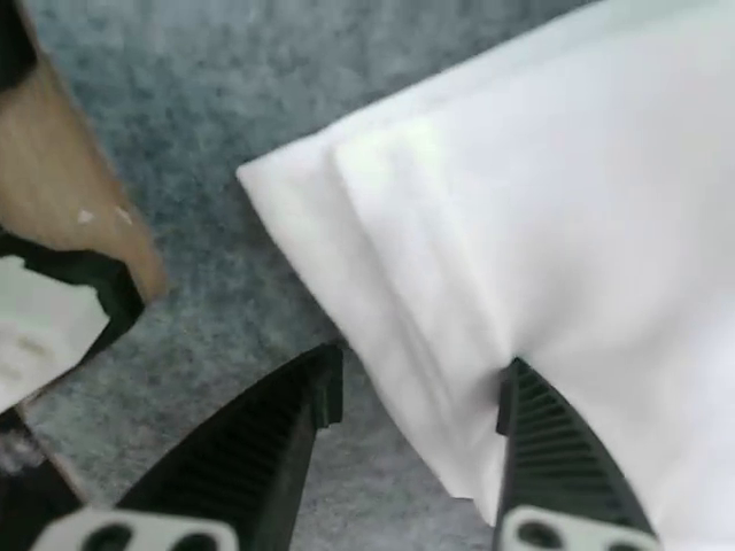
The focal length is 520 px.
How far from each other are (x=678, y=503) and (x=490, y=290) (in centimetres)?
8.8

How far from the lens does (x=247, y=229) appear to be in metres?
0.107

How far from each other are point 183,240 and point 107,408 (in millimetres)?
62

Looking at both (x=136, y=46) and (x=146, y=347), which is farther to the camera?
(x=146, y=347)

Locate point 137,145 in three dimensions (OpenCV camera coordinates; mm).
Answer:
(-45, -25, 98)

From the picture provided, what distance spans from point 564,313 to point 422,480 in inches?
2.57

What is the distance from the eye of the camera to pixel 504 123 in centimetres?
9.5

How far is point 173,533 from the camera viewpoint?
7.0 centimetres

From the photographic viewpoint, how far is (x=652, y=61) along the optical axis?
8.6 centimetres

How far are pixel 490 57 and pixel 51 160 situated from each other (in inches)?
3.31

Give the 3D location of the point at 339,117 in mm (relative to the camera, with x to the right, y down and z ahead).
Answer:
(-7, -29, 94)

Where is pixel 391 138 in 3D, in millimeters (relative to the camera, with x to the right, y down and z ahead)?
(2, -26, 98)

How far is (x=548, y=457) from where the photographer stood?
0.300ft

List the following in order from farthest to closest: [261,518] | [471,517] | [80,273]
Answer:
[471,517] → [80,273] → [261,518]

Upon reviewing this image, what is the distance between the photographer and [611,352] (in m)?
0.119

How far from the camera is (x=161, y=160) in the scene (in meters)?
0.099

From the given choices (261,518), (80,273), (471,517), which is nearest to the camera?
(261,518)

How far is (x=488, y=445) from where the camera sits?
0.450ft

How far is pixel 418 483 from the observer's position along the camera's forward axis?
0.148 metres

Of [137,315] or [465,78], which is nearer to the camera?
[465,78]

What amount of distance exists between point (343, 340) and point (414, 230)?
1.28 inches

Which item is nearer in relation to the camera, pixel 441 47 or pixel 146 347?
pixel 441 47
